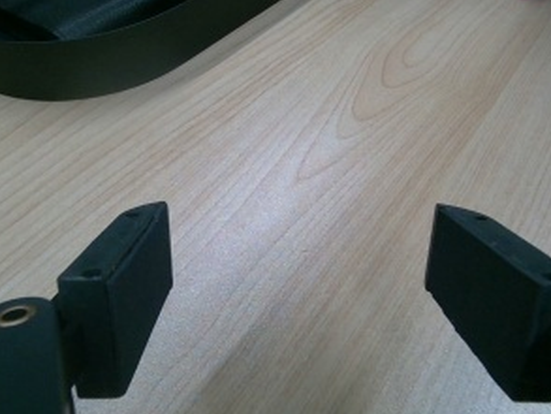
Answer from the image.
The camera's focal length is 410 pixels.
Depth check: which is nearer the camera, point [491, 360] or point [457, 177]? Point [491, 360].
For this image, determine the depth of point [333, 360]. About 125 mm.
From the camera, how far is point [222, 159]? About 174 mm.
